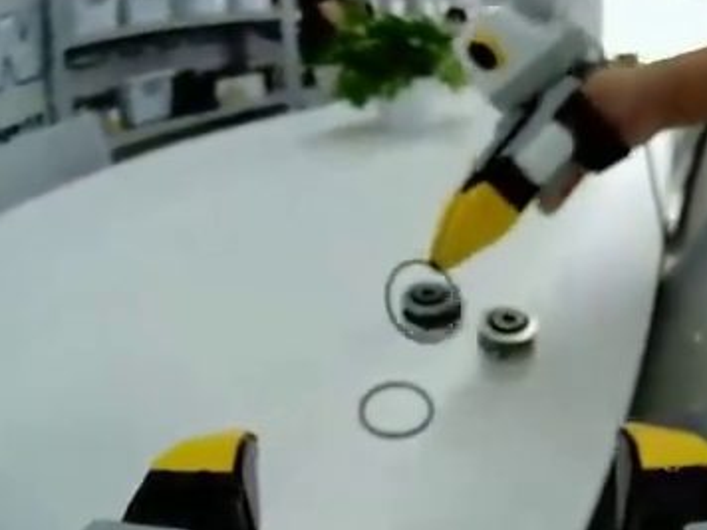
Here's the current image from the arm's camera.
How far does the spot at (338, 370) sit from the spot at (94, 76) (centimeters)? 267.4
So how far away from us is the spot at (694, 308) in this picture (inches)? 10.3
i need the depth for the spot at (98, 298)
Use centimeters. 38.9
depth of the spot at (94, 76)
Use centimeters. 205.0
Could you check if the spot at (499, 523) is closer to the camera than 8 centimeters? No
